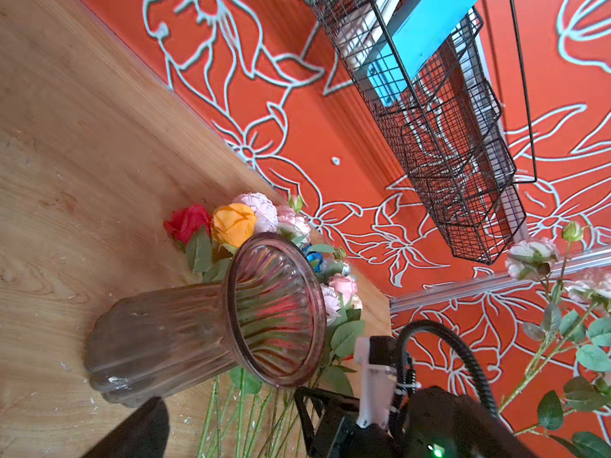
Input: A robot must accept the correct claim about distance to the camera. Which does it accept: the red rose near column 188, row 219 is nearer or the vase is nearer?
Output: the vase is nearer
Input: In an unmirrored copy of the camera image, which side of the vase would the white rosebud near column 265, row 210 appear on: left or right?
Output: right
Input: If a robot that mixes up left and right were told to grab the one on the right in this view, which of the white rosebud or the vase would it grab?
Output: the vase
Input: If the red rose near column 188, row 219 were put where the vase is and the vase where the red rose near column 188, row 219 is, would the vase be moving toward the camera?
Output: no
